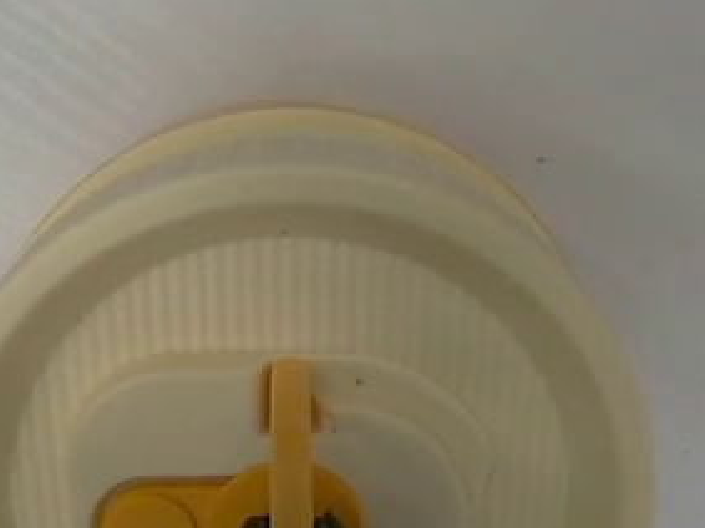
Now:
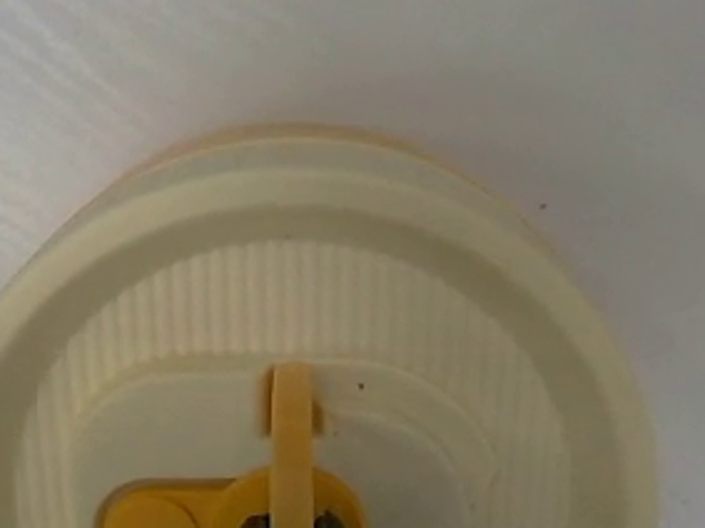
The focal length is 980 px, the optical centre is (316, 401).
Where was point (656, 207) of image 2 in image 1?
[643, 189]
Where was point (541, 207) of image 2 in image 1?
[528, 192]
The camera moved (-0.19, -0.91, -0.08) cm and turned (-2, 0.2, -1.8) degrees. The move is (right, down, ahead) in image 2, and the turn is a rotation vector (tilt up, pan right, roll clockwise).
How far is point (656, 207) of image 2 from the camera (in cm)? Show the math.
Match in image 1: (643, 189)
Lens distortion: small
With the camera's turn undone = (643, 189) rotated by (2, -0.2, 1.8) degrees = (649, 164)
Shift in y = 164 - 207 = -43 px
Pixels from centre = 164 - 401 = -237 px
Depth = (focal length * move down - pixels from centre * move ahead) / shift = (980 * (-0.91) - (-237) * (-0.08)) / (-43) = (-891.8 - 18.96) / (-43) = -910.76 / (-43) = 21.2 cm
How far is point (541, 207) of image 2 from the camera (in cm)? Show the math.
Match in image 1: (528, 192)
Lens distortion: small
With the camera's turn undone = (528, 192) rotated by (2, -0.2, 1.8) degrees = (533, 163)
Shift in y = 163 - 207 = -44 px
Pixels from centre = 163 - 401 = -238 px
Depth = (focal length * move down - pixels from centre * move ahead) / shift = (980 * (-0.91) - (-238) * (-0.08)) / (-44) = (-891.8 - 19.04) / (-44) = -910.84 / (-44) = 20.7 cm
